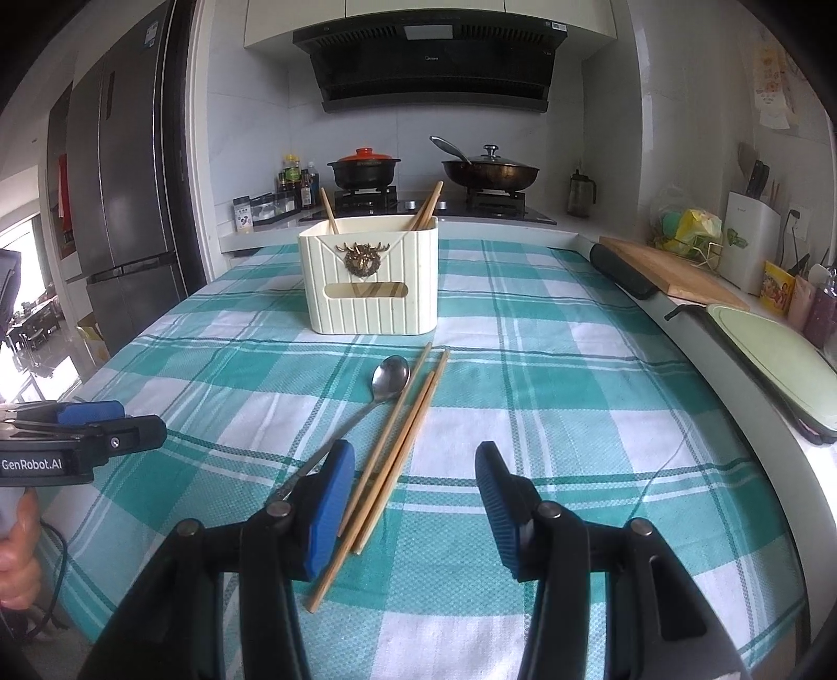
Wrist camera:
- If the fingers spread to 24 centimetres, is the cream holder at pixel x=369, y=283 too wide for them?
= No
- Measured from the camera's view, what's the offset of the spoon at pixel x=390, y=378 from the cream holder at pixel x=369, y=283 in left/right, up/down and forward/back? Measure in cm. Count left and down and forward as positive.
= [-2.9, 10.3, -6.3]
